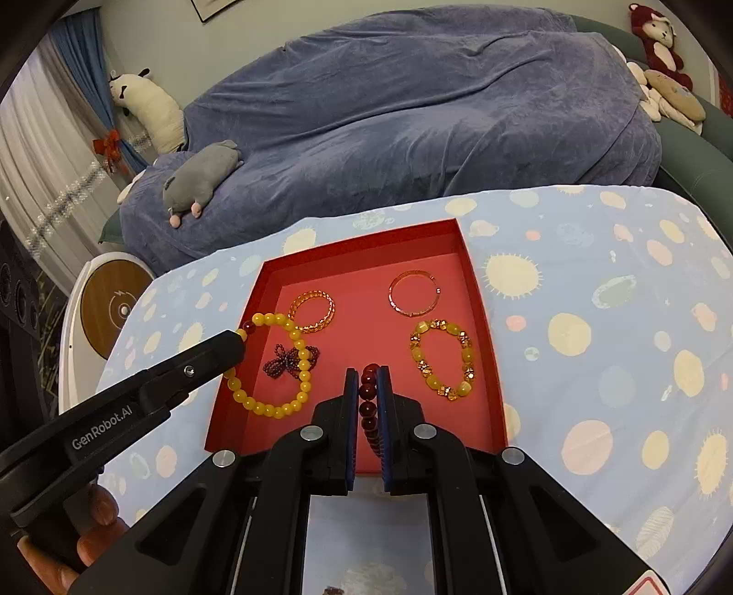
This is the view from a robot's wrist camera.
Question: Please tell me the depth of the red tray near 366,242 as seen from the camera. (in m) Just the number. Not visible? Then just say "null".
Answer: 0.315

Question: distance the surface at 205,220 and the grey plush toy near 201,179
(in m) Just the number. Not visible? Then just say "null".
Answer: 0.182

Question: Camera-to-surface at 517,337 range in m? Just the number.
Answer: 0.232

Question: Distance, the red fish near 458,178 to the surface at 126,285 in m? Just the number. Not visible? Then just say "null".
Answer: null

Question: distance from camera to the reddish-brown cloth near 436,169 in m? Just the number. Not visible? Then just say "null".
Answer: null

